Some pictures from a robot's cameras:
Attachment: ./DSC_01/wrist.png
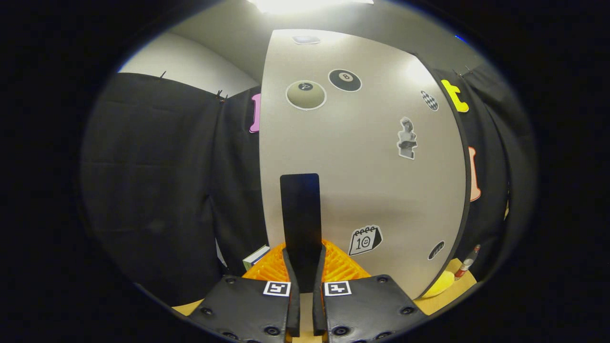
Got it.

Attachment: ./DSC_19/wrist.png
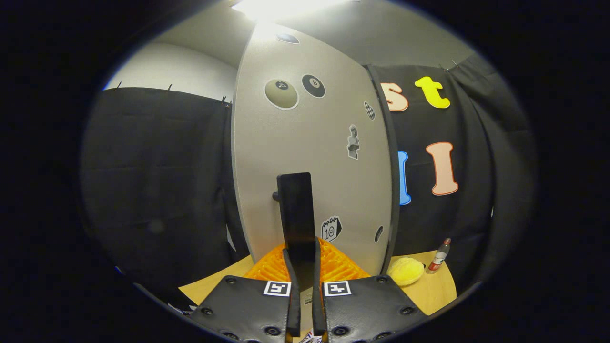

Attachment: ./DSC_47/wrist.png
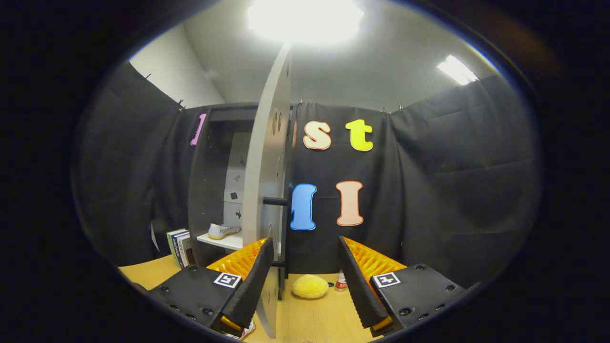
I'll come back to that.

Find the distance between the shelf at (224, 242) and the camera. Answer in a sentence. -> The estimated depth of the shelf at (224, 242) from the camera is 19.1 inches.
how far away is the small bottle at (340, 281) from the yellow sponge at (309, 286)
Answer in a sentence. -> The distance separating the yellow sponge at (309, 286) and the small bottle at (340, 281) is roughly 5.1 inches.
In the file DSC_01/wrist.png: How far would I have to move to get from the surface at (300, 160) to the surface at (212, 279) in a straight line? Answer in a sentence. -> The estimated distance from the surface at (212, 279) to the surface at (300, 160) is 42.0 inches.
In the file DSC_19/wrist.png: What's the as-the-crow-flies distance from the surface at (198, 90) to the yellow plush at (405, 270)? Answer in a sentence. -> The real-world distance between the surface at (198, 90) and the yellow plush at (405, 270) is approximately 92.7 inches.
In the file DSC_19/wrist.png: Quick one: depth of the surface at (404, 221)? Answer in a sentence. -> The surface at (404, 221) lies at roughly 27.1 inches from the camera.
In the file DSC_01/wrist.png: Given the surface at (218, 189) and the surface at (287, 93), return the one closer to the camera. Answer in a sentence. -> Out of the surface at (218, 189) and the surface at (287, 93), closest to the camera is the surface at (287, 93).
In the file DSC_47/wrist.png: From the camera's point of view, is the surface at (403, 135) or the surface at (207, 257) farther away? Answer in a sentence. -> Of the surface at (207, 257) and the surface at (403, 135), the one farther from the camera is the surface at (403, 135).
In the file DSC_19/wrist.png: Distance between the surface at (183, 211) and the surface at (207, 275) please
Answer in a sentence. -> Measured in 3D, the distance from the surface at (183, 211) to the surface at (207, 275) is 22.2 inches.
